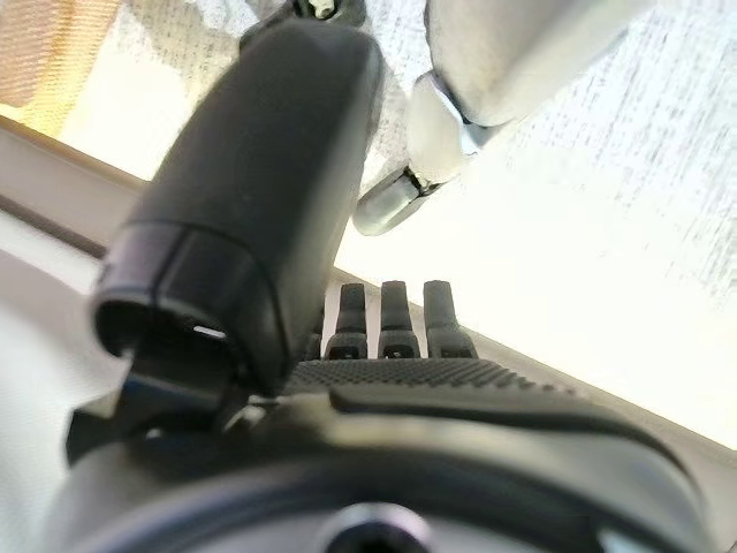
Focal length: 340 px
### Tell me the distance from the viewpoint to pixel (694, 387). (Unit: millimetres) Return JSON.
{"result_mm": 618}

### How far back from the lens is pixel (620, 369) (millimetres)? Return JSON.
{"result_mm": 616}

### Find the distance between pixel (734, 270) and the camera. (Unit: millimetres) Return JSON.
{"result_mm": 552}

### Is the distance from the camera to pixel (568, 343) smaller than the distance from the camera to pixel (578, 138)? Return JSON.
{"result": false}

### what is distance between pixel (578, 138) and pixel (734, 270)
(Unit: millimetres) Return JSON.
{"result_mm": 342}

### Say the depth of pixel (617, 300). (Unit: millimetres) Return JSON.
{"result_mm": 584}

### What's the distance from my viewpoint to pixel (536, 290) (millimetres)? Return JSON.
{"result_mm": 593}

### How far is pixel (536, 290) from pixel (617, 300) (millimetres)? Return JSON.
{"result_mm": 134}

